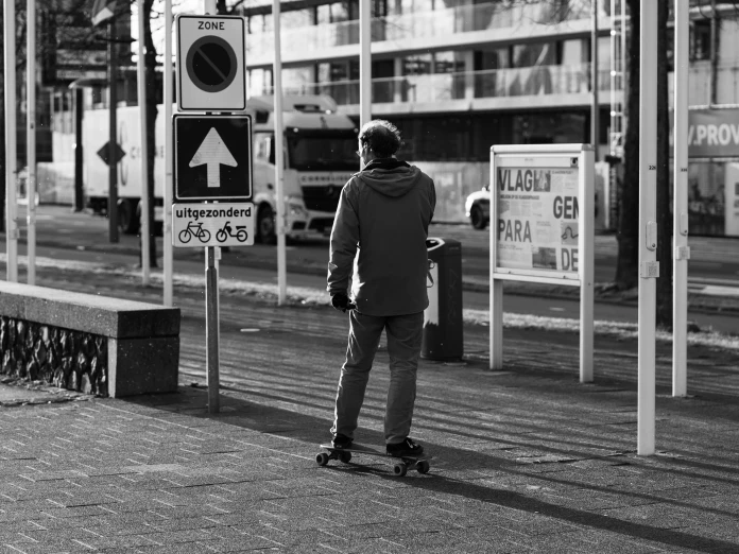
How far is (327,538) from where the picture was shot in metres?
6.03

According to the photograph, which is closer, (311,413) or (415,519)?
(415,519)

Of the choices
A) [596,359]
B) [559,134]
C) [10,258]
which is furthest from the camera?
[559,134]

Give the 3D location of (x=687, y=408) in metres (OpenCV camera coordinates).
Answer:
(2.20, 0.91, 9.96)

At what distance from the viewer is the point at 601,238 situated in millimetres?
41030

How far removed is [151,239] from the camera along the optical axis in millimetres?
24522

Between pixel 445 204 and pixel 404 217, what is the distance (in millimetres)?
42845

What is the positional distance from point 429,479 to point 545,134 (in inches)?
1774

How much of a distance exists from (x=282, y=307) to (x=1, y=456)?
10.7 metres

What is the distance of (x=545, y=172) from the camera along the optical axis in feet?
39.0

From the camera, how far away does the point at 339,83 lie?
57.0 m

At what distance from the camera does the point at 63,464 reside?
7.70 meters

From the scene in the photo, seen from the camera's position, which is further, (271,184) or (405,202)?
(271,184)

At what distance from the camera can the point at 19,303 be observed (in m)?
11.5

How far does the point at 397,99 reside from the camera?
55305 millimetres

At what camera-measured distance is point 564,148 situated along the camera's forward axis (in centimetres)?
1146

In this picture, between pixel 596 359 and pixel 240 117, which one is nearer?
pixel 240 117

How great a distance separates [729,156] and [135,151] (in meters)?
17.0

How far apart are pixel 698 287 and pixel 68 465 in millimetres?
16286

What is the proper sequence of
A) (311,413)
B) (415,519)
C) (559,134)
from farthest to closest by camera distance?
(559,134), (311,413), (415,519)

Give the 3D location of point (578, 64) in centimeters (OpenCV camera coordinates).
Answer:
(711, -725, 4915)

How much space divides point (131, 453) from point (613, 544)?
3104 millimetres

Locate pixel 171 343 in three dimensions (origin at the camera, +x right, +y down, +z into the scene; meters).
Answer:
(-1.41, 0.47, 10.33)
